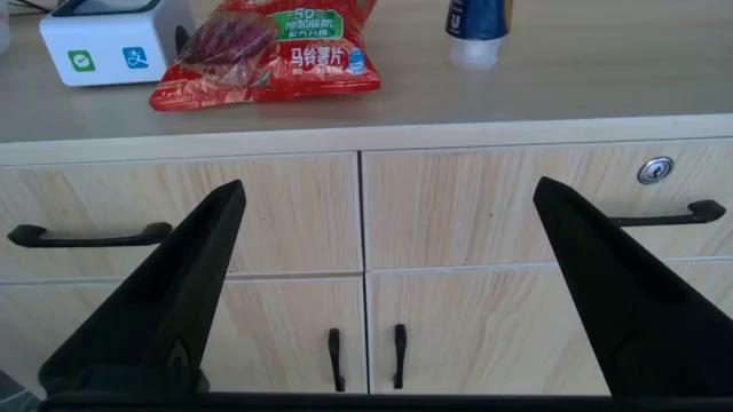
Identify whichever of point x=654, y=362 and the dark blue tube near x=478, y=21 lies farther from the camera. It would be the dark blue tube near x=478, y=21.
What is the distance between the camera and point x=186, y=253? 0.086 m.
Estimate the true distance between point x=654, y=362 and the dark blue tube near x=478, y=21. Around 0.311 m.
